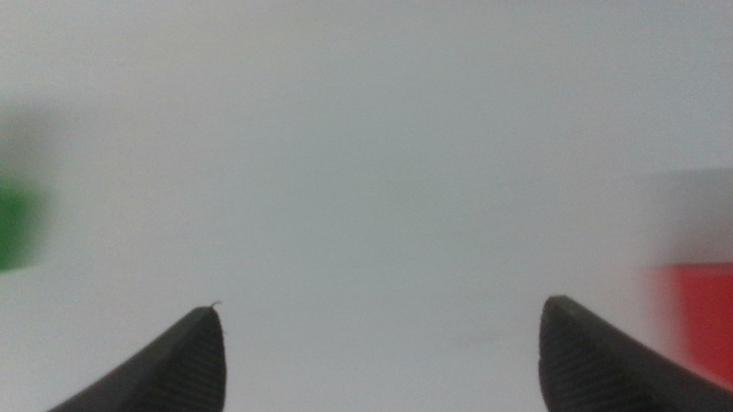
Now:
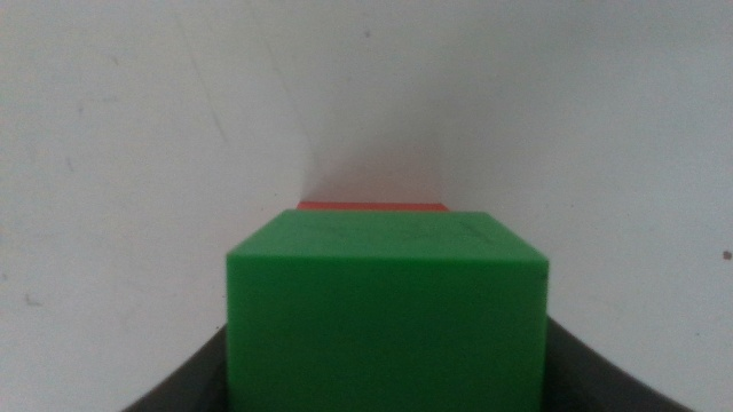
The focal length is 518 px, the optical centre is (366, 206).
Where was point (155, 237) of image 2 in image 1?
[547, 293]
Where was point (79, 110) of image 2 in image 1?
[499, 216]
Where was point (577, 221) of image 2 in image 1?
out of view
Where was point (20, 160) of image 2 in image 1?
[464, 248]
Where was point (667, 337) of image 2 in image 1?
out of view
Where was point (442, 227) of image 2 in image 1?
out of view
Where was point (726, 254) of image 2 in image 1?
out of view
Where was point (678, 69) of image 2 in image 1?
out of view
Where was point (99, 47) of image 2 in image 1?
[510, 179]
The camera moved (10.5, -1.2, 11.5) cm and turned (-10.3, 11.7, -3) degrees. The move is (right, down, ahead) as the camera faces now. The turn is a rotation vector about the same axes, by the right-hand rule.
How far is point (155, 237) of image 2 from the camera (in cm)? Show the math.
Same point in image 1: (547, 293)
Lens distortion: small
Without the rotation = (547, 293) rotated by (10.3, -11.7, 3) degrees = (431, 203)
Shift in x = 431 - 155 = 276 px
Pixels from centre = 431 - 366 = 65 px
Depth = (focal length × move right - pixels from centre × move ahead) / shift = (518 × 10.5 - 65 × 11.5) / 276 = (5439 - 747.5) / 276 = 4691.5 / 276 = 17.0 cm
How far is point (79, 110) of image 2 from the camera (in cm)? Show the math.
Same point in image 1: (499, 216)
Lens distortion: small
Without the rotation = (499, 216) rotated by (10.3, -11.7, 3) degrees = (393, 127)
Shift in x = 393 - 79 = 314 px
Pixels from centre = 393 - 366 = 27 px
Depth = (focal length × move right - pixels from centre × move ahead) / shift = (518 × 10.5 - 27 × 11.5) / 314 = (5439 - 310.5) / 314 = 5128.5 / 314 = 16.3 cm
